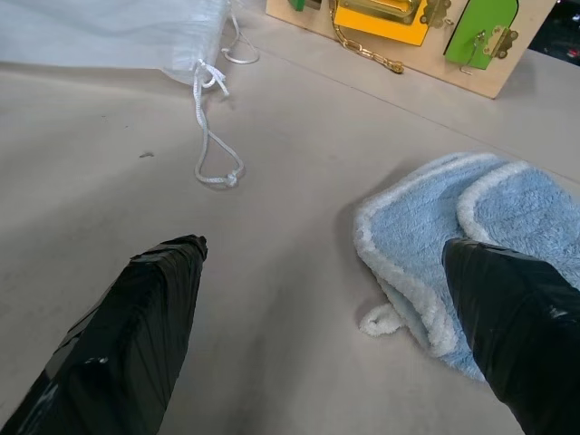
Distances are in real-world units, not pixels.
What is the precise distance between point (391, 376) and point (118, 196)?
155mm

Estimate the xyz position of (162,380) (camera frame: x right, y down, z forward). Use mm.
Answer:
(-24, 33, 70)

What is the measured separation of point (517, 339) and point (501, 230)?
12.2 cm

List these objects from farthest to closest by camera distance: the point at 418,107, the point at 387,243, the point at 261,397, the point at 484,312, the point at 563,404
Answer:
the point at 418,107 > the point at 387,243 > the point at 261,397 > the point at 484,312 > the point at 563,404

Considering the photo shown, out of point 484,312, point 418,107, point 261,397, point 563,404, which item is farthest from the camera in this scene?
point 418,107

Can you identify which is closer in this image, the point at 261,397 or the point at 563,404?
the point at 563,404

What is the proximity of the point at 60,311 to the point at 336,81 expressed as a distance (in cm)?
29.5

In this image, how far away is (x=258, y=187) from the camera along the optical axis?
0.688 ft

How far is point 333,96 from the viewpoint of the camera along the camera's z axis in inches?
12.35

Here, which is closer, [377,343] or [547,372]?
[547,372]

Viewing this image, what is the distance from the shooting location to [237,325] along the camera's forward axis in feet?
0.475

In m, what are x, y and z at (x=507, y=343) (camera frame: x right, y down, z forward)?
(0.046, 0.026, 0.073)

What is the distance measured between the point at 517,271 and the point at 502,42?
14.81 inches

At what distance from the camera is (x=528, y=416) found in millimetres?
66

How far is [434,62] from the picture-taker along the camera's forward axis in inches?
15.14

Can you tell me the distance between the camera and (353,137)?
269 mm

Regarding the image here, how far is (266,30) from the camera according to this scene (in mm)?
405

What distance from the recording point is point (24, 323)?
130 millimetres

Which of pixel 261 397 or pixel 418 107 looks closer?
pixel 261 397

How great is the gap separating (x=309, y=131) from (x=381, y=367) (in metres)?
0.173

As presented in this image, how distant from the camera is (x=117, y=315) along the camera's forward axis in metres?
0.061

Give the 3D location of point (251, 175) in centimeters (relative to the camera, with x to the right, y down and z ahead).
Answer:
(-2.0, -2.5, 21.6)

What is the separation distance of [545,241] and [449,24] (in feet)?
0.941
